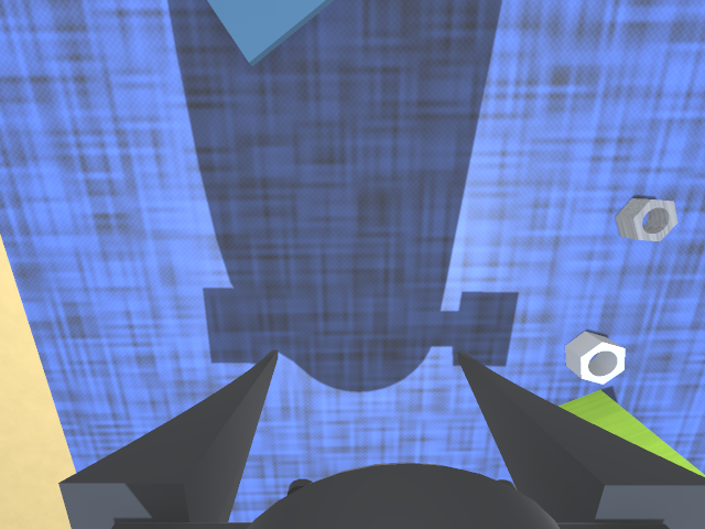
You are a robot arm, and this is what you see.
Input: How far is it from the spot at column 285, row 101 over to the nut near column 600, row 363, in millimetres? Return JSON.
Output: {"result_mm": 181}
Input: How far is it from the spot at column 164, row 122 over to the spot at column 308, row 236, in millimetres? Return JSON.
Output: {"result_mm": 70}
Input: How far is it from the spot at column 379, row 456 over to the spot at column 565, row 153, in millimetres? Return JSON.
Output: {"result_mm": 167}
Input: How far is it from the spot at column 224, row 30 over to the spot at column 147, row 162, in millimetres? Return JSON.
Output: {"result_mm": 57}
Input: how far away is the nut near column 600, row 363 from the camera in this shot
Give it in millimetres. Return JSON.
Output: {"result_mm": 140}
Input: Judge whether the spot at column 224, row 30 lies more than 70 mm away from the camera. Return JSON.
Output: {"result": true}
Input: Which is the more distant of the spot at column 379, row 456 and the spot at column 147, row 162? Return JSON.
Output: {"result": "spot at column 379, row 456"}
